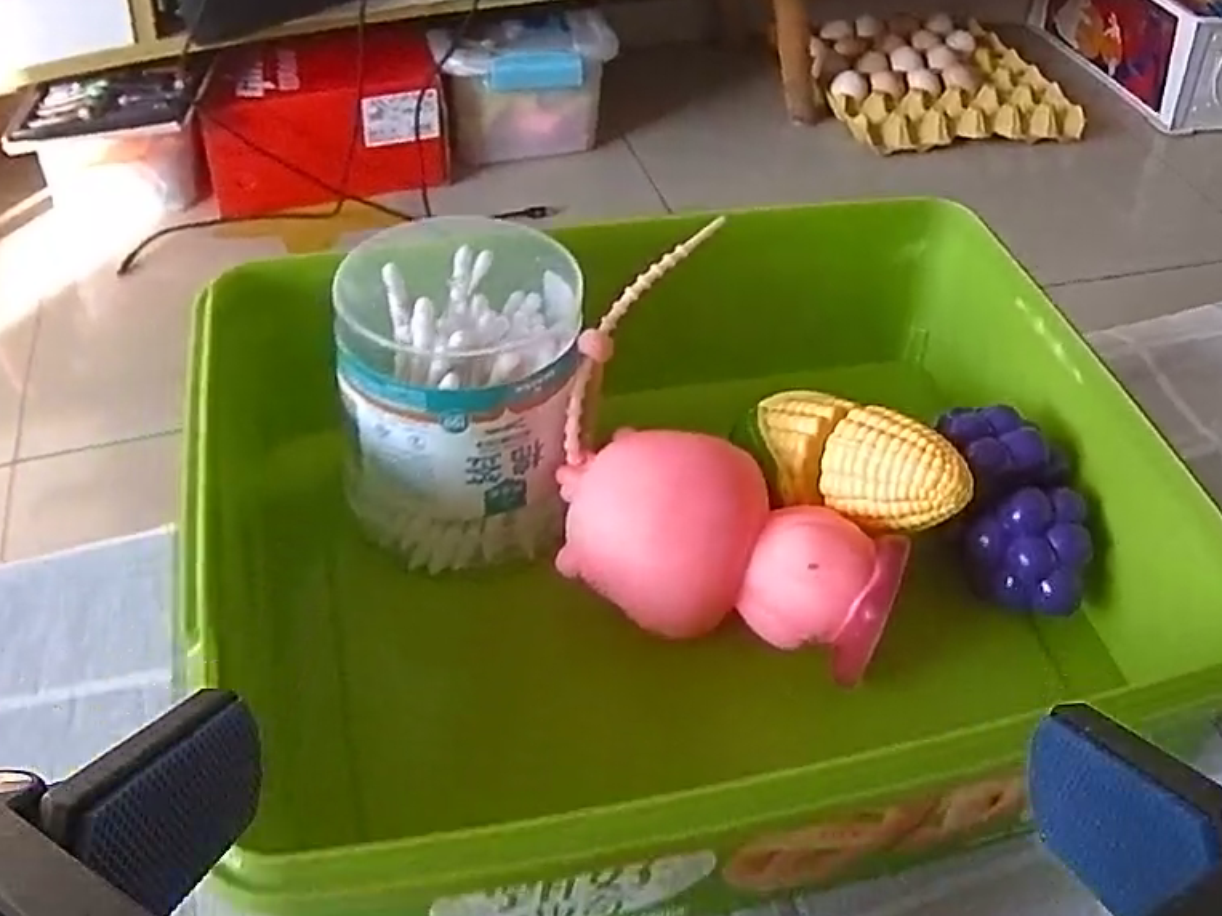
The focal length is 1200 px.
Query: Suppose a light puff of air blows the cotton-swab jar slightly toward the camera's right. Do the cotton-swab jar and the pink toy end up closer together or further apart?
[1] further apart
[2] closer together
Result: 2
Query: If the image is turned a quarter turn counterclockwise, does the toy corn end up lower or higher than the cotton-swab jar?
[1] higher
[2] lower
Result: 1
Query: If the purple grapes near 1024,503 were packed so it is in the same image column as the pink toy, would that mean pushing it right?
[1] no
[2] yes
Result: 1
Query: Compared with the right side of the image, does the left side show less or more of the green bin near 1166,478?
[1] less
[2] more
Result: 1
